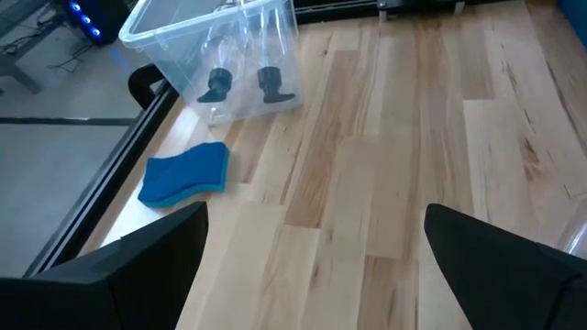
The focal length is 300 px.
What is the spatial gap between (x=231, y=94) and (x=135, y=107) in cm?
210.0

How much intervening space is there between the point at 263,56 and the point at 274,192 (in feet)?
0.503

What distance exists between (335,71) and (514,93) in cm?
21.8

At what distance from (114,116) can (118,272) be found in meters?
2.480

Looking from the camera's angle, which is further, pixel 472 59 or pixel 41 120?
pixel 41 120

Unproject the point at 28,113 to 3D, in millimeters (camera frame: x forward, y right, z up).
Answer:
(2492, -2259, 463)

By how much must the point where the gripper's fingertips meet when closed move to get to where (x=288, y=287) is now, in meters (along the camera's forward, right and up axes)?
(0.151, -0.016, -0.086)

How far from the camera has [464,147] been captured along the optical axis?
0.300 m

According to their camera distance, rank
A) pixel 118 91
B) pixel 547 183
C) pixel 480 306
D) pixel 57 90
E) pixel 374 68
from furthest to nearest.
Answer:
pixel 57 90 → pixel 118 91 → pixel 374 68 → pixel 547 183 → pixel 480 306

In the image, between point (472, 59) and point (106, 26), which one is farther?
point (106, 26)

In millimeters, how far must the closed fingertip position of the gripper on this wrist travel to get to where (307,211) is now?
193

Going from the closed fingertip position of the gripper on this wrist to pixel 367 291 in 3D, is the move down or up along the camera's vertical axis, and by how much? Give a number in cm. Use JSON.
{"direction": "down", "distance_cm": 8.2}

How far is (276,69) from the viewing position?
350 mm

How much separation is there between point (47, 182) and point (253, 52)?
2183 mm

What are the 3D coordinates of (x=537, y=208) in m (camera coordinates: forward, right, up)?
(0.248, 0.204, -0.034)

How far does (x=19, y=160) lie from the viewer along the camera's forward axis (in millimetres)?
2094

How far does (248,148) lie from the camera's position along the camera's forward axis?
1.231ft

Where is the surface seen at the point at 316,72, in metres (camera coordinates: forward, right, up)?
(0.434, 0.031, 0.139)

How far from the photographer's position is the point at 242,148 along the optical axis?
1.239 ft

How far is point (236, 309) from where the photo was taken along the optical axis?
0.260 metres

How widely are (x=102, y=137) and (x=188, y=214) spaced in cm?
234.1

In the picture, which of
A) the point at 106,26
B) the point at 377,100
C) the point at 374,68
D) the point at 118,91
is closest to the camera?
the point at 377,100

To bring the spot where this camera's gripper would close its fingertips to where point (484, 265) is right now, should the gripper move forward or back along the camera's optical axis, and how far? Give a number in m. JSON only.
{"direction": "back", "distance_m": 0.030}

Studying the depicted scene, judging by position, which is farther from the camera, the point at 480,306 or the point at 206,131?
the point at 206,131

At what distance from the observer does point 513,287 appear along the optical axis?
0.071m

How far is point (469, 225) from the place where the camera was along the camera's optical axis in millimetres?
87

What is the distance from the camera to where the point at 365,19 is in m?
0.489
